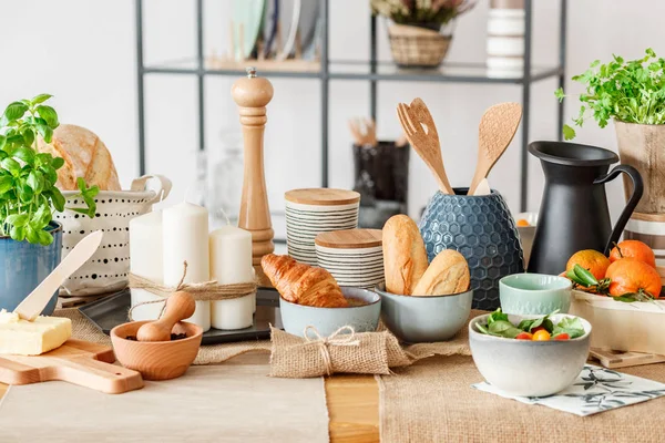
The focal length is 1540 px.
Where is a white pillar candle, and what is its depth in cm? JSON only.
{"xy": [188, 250], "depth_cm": 201.7}
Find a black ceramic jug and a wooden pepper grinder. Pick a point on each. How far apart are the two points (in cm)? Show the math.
Black ceramic jug: at (576, 203), depth ≈ 212.3 cm
Wooden pepper grinder: at (253, 170), depth ≈ 227.8 cm
Gap across the image ≈ 45.8 cm
Depth gap = 227.8 − 212.3 = 15.5 cm
Total distance = √(gap across the image² + depth gap²) = √(45.8² + 15.5²) = 48.4 cm
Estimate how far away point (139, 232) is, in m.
2.048
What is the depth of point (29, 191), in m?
2.048
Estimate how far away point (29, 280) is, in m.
2.079
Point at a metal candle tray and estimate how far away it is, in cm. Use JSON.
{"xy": [122, 304], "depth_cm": 220.7}
